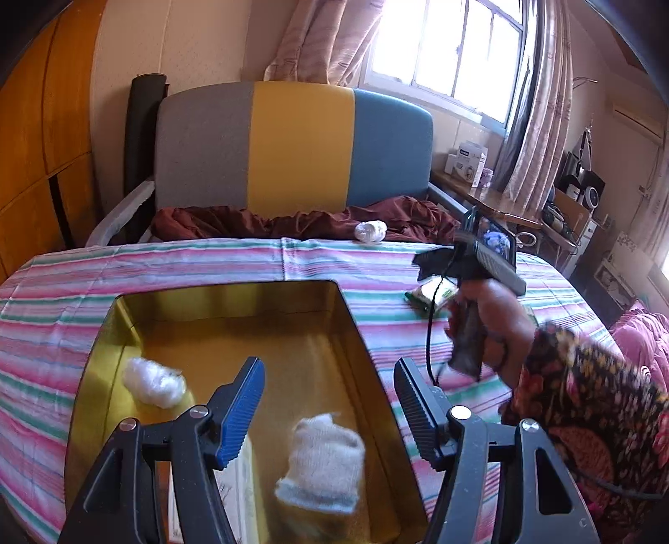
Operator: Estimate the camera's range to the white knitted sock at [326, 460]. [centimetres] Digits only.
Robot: 15.0
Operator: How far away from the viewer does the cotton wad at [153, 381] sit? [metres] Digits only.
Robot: 0.183
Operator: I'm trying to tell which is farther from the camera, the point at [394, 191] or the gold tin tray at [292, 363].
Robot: point at [394, 191]
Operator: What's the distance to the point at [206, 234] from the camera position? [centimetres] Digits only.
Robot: 49.3
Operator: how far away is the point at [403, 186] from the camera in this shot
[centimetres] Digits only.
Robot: 97.0
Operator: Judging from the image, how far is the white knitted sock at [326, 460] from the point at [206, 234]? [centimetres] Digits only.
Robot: 49.1
